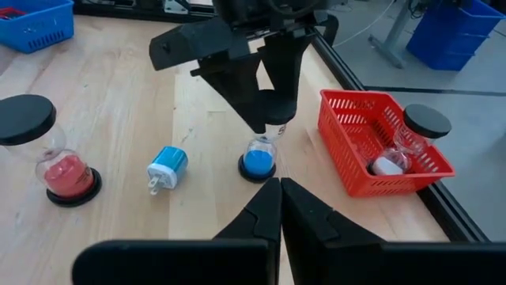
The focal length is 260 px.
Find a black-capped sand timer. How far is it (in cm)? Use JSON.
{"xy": [32, 134], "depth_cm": 18.1}
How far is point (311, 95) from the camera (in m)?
0.445
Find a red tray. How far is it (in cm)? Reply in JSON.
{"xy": [360, 114], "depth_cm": 38.7}
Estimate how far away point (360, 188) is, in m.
0.284
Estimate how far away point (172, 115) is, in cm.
35.5
